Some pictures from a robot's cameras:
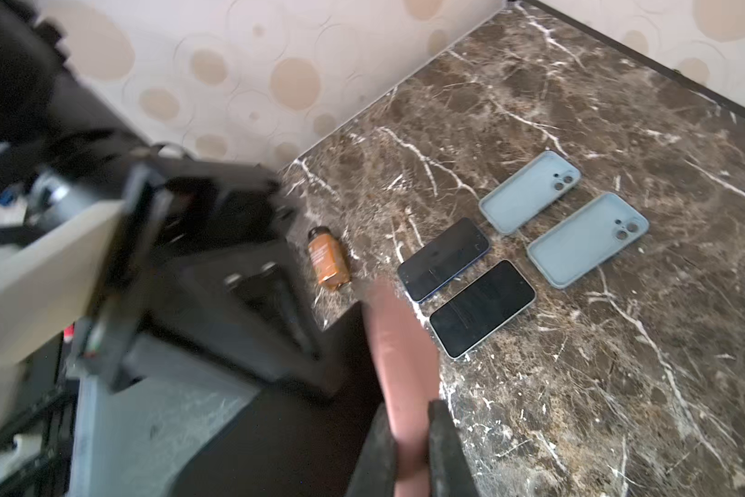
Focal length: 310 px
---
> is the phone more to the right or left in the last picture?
Right
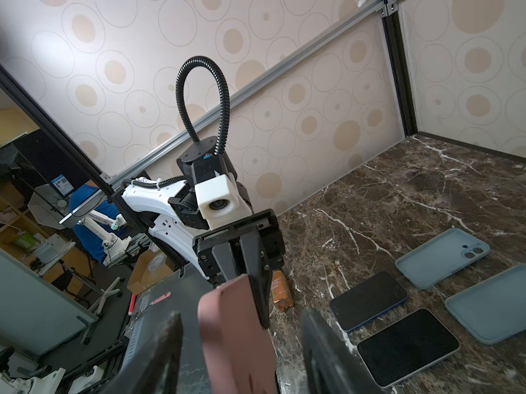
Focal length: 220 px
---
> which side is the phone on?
Right
